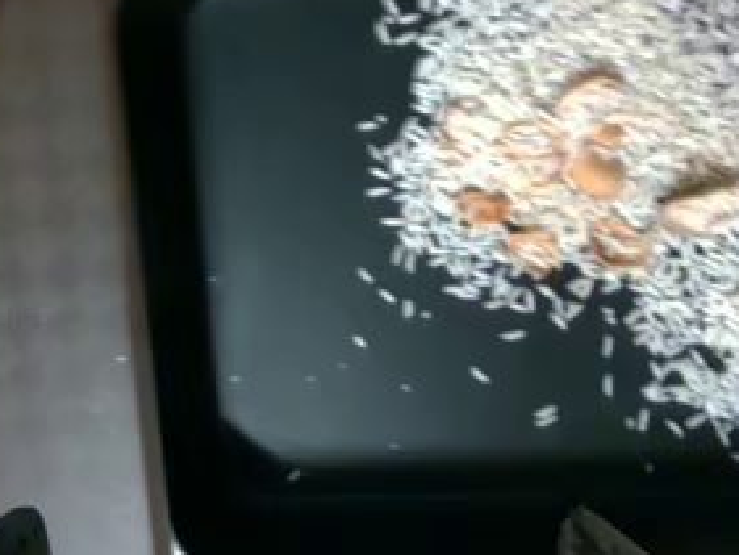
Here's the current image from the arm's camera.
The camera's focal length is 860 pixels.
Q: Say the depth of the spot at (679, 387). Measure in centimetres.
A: 27.4 centimetres
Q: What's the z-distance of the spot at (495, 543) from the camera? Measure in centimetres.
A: 26.8 centimetres
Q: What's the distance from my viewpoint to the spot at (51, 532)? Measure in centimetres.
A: 29.0 centimetres
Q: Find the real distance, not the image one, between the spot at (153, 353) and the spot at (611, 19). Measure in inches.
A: 6.4 inches
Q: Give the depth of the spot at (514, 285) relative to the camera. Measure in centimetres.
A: 26.9 centimetres
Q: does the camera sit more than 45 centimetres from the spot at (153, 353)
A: no
